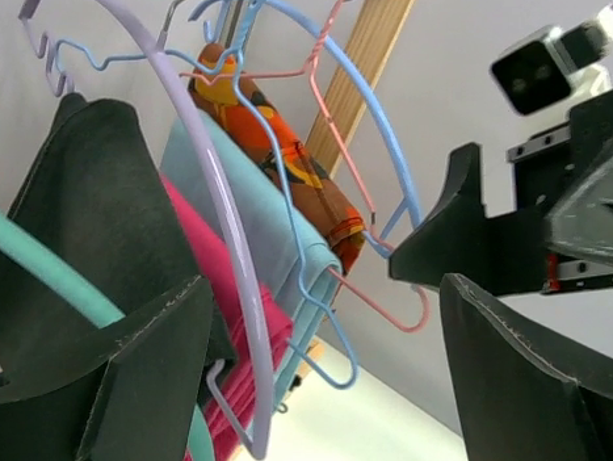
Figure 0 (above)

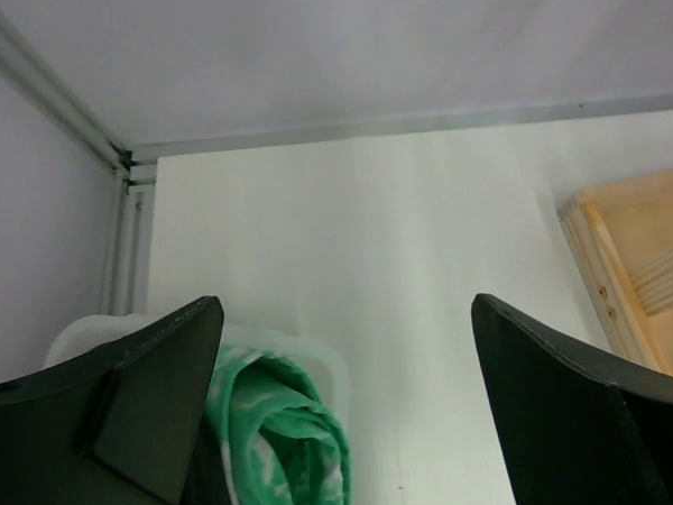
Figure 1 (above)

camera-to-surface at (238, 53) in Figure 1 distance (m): 0.446
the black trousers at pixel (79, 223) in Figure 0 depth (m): 0.343
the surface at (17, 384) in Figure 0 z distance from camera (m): 0.075
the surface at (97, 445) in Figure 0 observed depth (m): 0.080
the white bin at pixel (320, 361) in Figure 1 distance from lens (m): 0.369
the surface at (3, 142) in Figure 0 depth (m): 0.525
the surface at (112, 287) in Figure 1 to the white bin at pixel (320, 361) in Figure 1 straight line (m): 0.308
